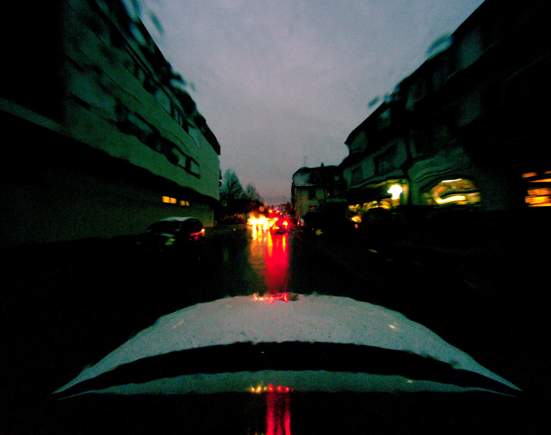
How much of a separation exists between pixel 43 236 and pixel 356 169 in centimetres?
2107

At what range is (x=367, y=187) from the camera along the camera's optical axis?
16840mm

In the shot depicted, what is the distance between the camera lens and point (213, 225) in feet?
84.5

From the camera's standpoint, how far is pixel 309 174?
36243 mm

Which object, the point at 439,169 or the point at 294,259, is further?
the point at 439,169

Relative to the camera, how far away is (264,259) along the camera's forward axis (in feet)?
24.4

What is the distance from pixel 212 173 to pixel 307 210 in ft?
55.2

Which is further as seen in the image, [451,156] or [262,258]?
[451,156]

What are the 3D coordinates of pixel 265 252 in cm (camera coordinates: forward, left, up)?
(899, 59, -154)

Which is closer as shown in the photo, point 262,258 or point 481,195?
point 262,258

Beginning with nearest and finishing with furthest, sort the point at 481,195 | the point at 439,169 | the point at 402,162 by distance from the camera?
the point at 481,195, the point at 439,169, the point at 402,162

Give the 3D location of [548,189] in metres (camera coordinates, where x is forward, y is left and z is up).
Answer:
(6.95, -9.06, 0.89)

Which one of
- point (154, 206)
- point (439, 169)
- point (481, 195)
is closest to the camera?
point (481, 195)

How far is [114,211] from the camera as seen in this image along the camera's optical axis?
9.22 m

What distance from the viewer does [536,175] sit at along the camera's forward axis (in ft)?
24.2

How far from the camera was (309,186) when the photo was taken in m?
33.9

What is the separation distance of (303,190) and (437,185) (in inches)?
933

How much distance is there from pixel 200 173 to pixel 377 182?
14807 mm

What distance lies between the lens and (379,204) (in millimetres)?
16617

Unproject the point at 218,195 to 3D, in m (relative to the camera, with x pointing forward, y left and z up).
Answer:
(29.40, 8.67, 2.90)

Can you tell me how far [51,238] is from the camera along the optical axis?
6490 mm

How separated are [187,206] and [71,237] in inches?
428

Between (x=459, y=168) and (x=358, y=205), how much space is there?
11713 mm
